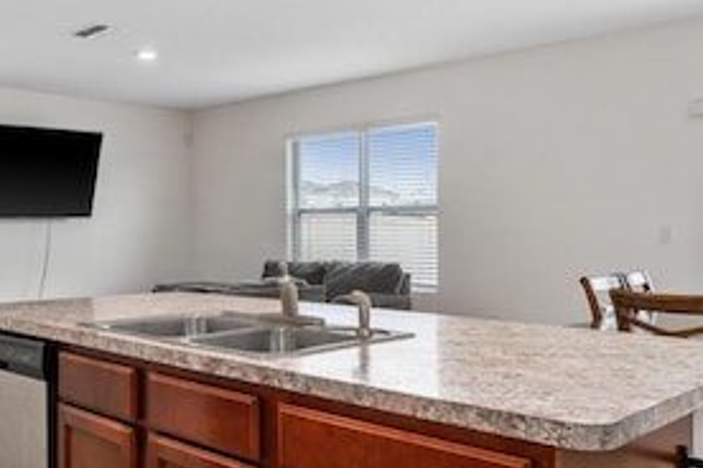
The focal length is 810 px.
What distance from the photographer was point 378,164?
7.35 metres

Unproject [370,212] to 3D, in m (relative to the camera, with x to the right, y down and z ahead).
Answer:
(0.14, -0.20, 7.42)

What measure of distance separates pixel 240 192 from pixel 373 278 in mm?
2185

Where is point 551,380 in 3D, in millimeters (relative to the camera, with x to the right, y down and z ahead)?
(373, 280, 1623)

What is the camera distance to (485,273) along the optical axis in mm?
6525

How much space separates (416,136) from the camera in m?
7.07

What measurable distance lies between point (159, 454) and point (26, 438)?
699mm

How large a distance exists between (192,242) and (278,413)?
7410 mm

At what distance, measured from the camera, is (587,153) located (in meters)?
5.96

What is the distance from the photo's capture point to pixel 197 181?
8886mm

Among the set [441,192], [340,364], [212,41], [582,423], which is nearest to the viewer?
[582,423]

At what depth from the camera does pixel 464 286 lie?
666 cm

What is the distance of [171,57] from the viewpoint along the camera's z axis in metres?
6.04

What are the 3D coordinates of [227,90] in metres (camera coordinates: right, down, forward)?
(-1.19, -1.37, 7.54)

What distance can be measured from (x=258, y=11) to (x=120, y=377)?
3.26 metres

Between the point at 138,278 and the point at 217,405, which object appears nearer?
the point at 217,405

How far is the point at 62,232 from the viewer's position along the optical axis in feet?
25.2

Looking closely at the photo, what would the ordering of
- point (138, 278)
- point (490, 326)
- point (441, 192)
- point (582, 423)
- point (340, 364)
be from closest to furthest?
point (582, 423)
point (340, 364)
point (490, 326)
point (441, 192)
point (138, 278)

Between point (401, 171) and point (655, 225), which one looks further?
point (401, 171)

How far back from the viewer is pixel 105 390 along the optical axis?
217 centimetres

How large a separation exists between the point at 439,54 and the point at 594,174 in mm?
1432

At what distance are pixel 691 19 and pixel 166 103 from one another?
4931 mm

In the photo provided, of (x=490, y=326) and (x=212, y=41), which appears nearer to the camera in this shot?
(x=490, y=326)
